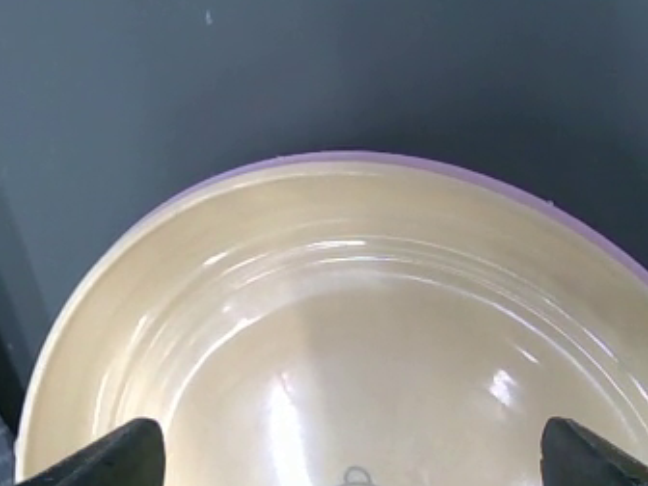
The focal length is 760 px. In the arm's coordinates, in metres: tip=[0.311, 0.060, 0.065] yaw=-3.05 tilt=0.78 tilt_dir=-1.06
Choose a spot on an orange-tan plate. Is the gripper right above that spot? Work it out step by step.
Orange-tan plate: at (351, 334)
Going straight down, the gripper lands at: (412, 390)
Offset right in the picture ≈ -0.015 m
Offset up in the picture ≈ 0.013 m
Picture right, in the arm's axes = (cos(yaw), sin(yaw)) = (cos(-3.05), sin(-3.05)) = (-0.996, -0.091)
Picture up, in the arm's axes = (-sin(yaw), cos(yaw)) = (0.091, -0.996)
Move = offset right × picture right + offset up × picture up = -0.015 × (-0.996, -0.091) + 0.013 × (0.091, -0.996) = (0.016, -0.012) m
New position = tip + move = (0.311, 0.060) + (0.016, -0.012) = (0.327, 0.048) m
Length of the move = √(0.016² + (-0.012)²) = 0.02000 m
Lined up (within 0.02 m)? 0.02000 ≥ 0.02, so no
